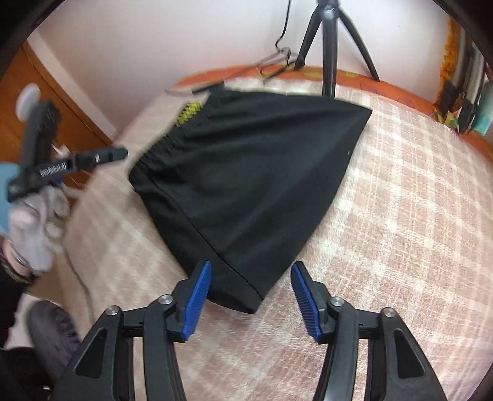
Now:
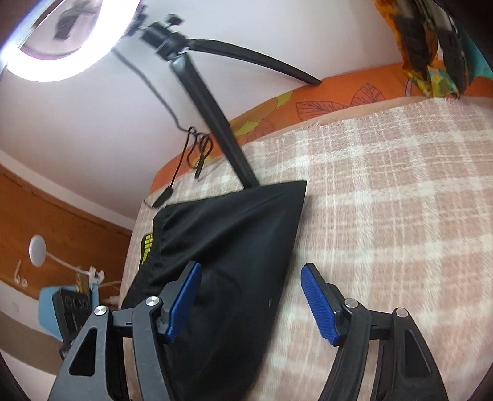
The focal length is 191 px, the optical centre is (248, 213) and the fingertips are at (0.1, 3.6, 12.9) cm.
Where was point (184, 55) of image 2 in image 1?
[334, 12]
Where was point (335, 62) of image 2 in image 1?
[394, 77]
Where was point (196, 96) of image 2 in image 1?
[330, 36]
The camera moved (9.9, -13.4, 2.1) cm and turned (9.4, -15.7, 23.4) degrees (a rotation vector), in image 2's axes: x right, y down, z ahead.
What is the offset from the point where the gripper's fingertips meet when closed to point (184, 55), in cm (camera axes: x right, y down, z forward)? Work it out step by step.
Match in image 1: (334, 12)
Lens distortion: too large to triangulate
Depth by eye ≈ 12.8 cm
Right of the camera ≈ -6.2 cm
Down from the camera ≈ -15.1 cm
From the fingertips = (right, down, depth) - fingertips = (-6.2, -15.1, 12.8) - (0.1, 3.6, 12.9) = (-6.3, -18.7, -0.1) cm
If I closed now, would that point be between the fingertips? no
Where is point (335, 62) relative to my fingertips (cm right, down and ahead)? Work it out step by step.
Match in image 1: (394, 77)
Lens distortion: too large to triangulate
Depth by eye ≈ 16.0 cm
Right of the camera ≈ 10.7 cm
Down from the camera ≈ -18.5 cm
From the fingertips = (right, down, depth) - fingertips = (10.7, -18.5, 16.0) - (0.1, 3.6, 12.9) = (10.6, -22.1, 3.1) cm
If I closed now, would that point be between the fingertips? no
